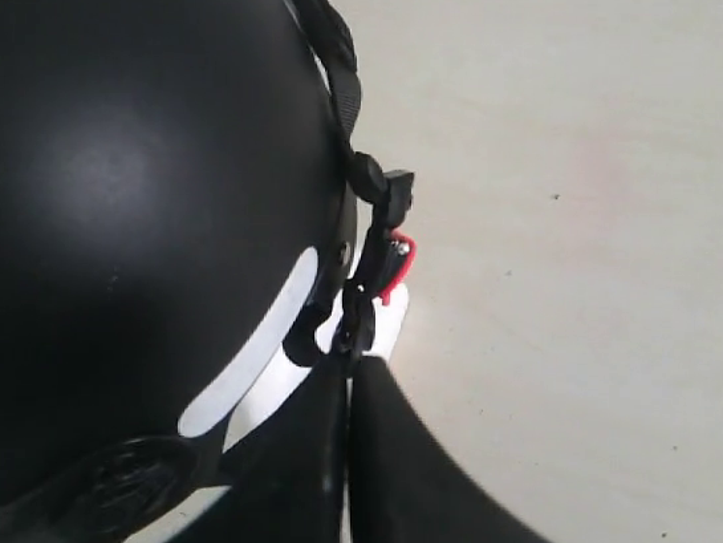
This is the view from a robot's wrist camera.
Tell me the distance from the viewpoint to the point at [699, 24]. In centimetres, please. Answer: About 46.4 cm from the camera.
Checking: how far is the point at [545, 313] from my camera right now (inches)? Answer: It's about 17.8 in away.
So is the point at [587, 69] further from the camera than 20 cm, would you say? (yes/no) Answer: yes
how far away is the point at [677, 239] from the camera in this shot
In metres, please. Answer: It's 0.437 m away.
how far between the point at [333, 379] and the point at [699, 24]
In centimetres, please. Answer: The distance is about 47.5 cm.
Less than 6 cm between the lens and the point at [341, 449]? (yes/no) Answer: no
